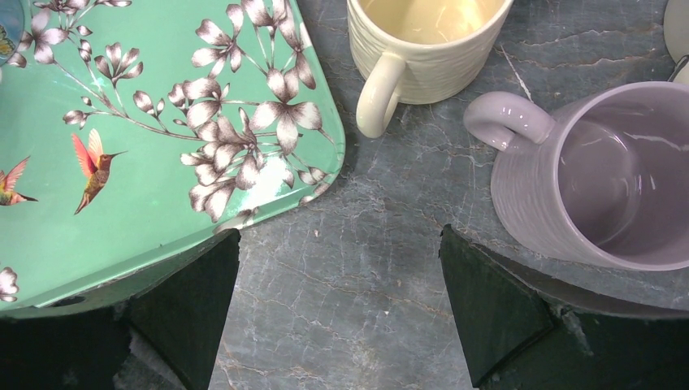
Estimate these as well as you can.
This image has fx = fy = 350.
If you index the photo as a matrix with rows counted from the top, does the lilac ribbed mug at pixel (602, 179) sit in an earlier row than the cream ribbed mug at pixel (423, 49)?
A. no
B. yes
-> A
If the lilac ribbed mug at pixel (602, 179) were nudged slightly to the right from the camera's view, would the lilac ribbed mug at pixel (602, 179) and the cream ribbed mug at pixel (423, 49) end up further apart or closer together?
A. closer together
B. further apart
-> B
Tapping the lilac ribbed mug at pixel (602, 179) on its right side as the camera sees it: will that move the lilac ribbed mug at pixel (602, 179) away from the cream ribbed mug at pixel (423, 49)?
A. yes
B. no
-> B
